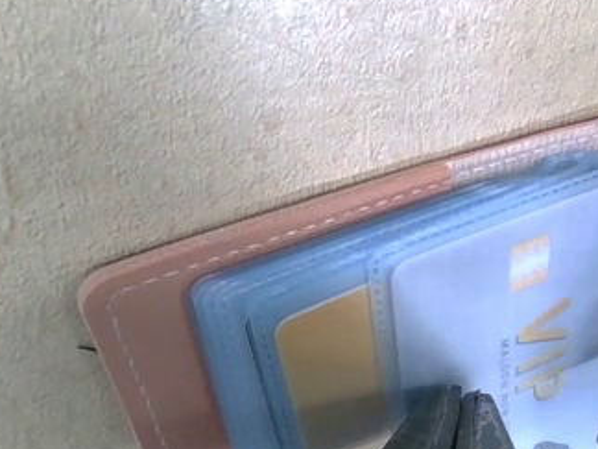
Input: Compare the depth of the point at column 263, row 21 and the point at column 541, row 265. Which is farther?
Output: the point at column 541, row 265
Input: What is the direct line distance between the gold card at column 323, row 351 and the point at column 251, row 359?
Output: 1.2 cm
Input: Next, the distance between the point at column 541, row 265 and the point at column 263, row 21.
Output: 6.6 cm
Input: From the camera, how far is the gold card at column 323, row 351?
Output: 13.5 cm
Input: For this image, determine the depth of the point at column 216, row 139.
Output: 11.5 cm
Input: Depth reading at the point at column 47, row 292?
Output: 12.0 cm
